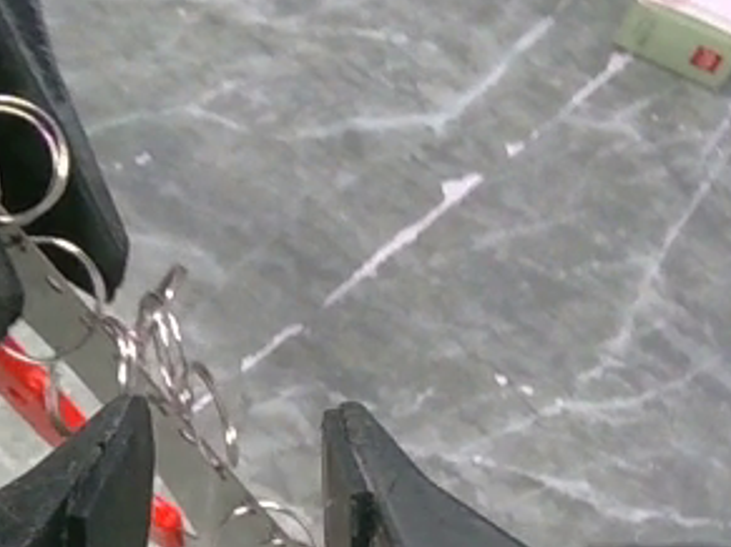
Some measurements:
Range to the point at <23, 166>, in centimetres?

18.1

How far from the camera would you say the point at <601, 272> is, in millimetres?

426

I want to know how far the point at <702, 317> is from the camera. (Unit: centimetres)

42.2

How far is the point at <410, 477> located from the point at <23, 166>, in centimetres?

11.0

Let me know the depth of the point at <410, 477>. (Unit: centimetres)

10.7

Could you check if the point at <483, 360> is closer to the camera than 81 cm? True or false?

true

